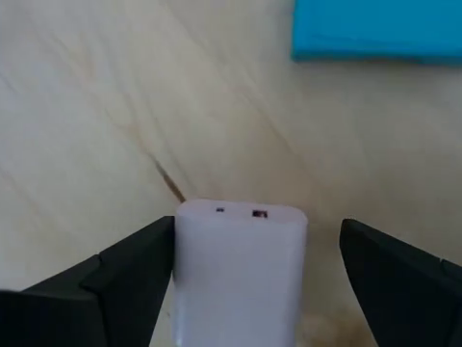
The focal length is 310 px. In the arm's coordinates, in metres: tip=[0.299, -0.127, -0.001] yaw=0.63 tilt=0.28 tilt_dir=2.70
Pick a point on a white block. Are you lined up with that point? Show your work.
White block: at (240, 265)
Going straight down, the gripper lands at: (256, 231)
Error right in the image ≈ -0.004 m
Error up in the image ≈ -0.007 m
Image right, in the arm's axes = (cos(yaw), sin(yaw)) = (cos(0.63), sin(0.63)) = (0.808, 0.589)
Image up, in the arm's axes = (-sin(yaw), cos(yaw)) = (-0.589, 0.808)
Move = error right × image right + error up × image up = -0.004 × (0.808, 0.589) + (-0.007) × (-0.589, 0.808) = (0.001, -0.008) m
Goal = tip + move = (0.299, -0.127) + (0.001, -0.008) = (0.300, -0.135) m
Distance to move = √(0.001² + (-0.008)²) = 0.008 m
Lined up (within 0.02 m)? 0.008 < 0.02, so yes
